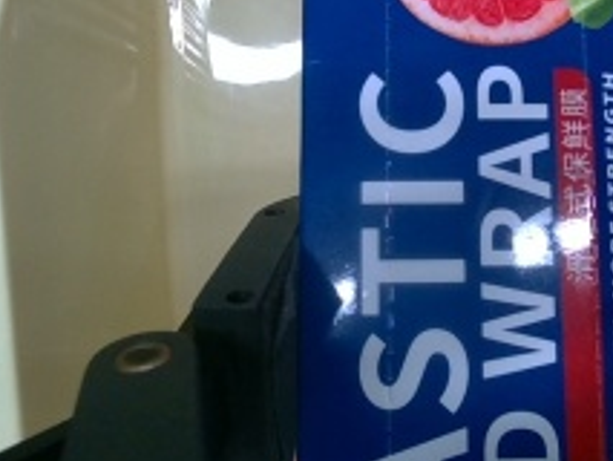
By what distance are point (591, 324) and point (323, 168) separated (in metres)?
0.043

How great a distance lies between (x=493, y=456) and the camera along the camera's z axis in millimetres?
81

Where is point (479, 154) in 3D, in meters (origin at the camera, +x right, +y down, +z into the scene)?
(0.024, -0.011, 0.085)

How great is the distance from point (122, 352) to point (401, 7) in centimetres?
5.8

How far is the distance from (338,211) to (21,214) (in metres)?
0.127

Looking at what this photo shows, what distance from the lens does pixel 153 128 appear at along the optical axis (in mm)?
312

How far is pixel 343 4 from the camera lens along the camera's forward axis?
0.293 feet

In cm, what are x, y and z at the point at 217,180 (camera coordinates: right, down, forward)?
(-4.3, -2.6, 32.5)

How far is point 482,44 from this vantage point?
8.6 cm

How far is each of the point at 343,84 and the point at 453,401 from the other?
0.046m

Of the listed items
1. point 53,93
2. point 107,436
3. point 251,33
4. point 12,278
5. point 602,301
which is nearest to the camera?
point 107,436

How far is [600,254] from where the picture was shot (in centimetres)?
8.1

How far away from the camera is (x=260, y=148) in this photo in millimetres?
324

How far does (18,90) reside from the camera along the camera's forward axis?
0.608ft

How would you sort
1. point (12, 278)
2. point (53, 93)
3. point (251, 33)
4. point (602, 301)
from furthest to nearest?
point (251, 33), point (53, 93), point (12, 278), point (602, 301)

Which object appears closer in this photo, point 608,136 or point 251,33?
point 608,136

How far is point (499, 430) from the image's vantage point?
8.2 centimetres

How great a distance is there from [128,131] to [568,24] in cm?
22.3

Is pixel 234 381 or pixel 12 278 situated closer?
pixel 234 381

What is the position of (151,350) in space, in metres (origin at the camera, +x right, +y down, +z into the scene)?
(-0.016, 0.013, 0.072)

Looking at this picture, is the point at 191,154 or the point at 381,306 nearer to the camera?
the point at 381,306

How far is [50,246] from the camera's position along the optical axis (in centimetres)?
20.1
